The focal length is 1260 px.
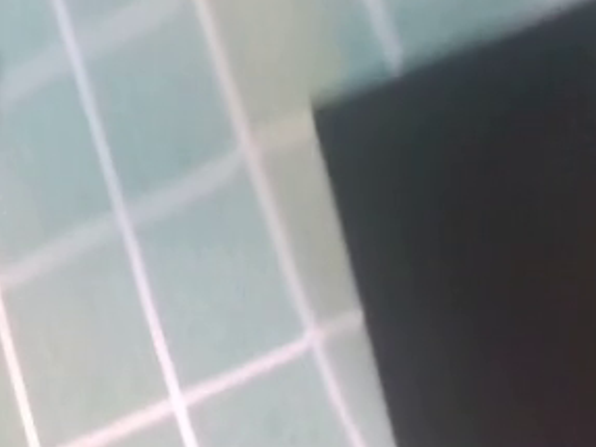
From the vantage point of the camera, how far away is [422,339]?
26.7cm

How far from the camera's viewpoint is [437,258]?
0.270 metres

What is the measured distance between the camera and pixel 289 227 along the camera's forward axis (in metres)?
0.322

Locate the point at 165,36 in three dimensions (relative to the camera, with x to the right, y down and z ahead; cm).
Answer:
(-3.7, -5.2, 34.9)

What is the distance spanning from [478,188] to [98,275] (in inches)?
4.64

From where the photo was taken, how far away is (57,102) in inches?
14.11

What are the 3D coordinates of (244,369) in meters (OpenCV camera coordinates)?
(-0.014, 0.037, 0.318)

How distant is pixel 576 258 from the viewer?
0.258m

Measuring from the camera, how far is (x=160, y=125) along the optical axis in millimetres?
344

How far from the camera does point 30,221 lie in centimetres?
35.3

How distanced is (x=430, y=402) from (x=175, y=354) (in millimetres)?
86

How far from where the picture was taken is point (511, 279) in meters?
0.263

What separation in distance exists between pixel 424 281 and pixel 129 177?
0.350 ft

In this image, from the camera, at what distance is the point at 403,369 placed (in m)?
0.268

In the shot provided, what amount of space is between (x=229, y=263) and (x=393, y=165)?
0.065 meters

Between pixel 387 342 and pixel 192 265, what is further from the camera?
pixel 192 265

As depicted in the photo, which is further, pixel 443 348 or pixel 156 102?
pixel 156 102

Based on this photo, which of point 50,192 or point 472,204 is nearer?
point 472,204

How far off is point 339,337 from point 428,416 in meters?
0.051

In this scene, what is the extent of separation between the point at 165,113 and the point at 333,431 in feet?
0.327

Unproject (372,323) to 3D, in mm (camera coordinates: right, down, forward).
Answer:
(16, 22, 273)
